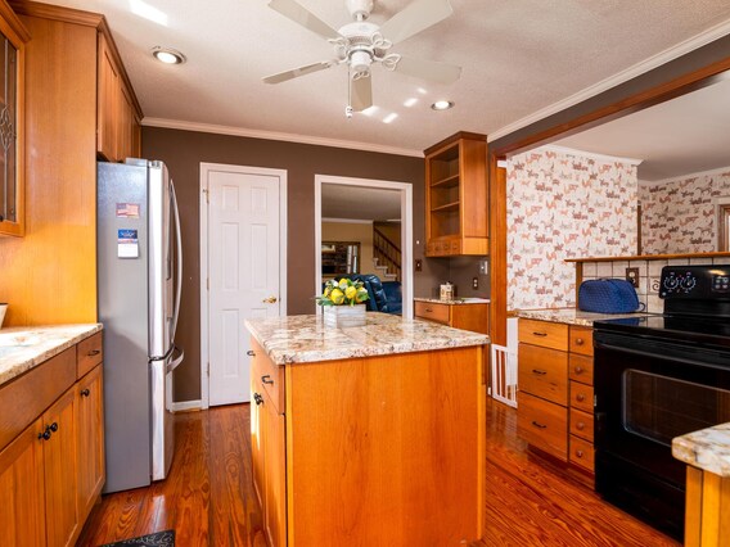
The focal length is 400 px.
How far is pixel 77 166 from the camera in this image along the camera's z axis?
1995 millimetres

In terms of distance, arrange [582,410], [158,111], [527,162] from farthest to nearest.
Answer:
1. [527,162]
2. [158,111]
3. [582,410]

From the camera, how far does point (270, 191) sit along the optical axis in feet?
12.1

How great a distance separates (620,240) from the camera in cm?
484

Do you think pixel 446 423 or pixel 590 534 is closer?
pixel 446 423

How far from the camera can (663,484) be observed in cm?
175

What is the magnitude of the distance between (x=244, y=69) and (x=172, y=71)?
0.47 m

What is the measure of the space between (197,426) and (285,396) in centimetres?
217

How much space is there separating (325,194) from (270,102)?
152 inches

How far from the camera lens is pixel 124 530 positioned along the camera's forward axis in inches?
70.6

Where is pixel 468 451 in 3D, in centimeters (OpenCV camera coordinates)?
(40, 69, 154)

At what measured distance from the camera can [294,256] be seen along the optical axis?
3.77 meters

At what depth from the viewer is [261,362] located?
1.66 metres

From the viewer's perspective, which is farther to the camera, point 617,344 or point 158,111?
point 158,111

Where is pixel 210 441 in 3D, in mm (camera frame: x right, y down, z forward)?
(-1085, 1176, 2768)

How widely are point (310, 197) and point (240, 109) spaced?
101cm

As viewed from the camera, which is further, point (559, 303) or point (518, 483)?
point (559, 303)

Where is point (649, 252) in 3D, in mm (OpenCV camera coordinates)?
(4095, -304, 5726)

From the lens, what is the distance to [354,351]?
52.8 inches

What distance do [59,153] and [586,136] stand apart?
173 inches

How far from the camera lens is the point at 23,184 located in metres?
1.91

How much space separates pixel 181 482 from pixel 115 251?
1.33 metres

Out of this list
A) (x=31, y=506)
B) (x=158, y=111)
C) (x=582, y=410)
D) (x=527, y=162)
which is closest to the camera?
(x=31, y=506)
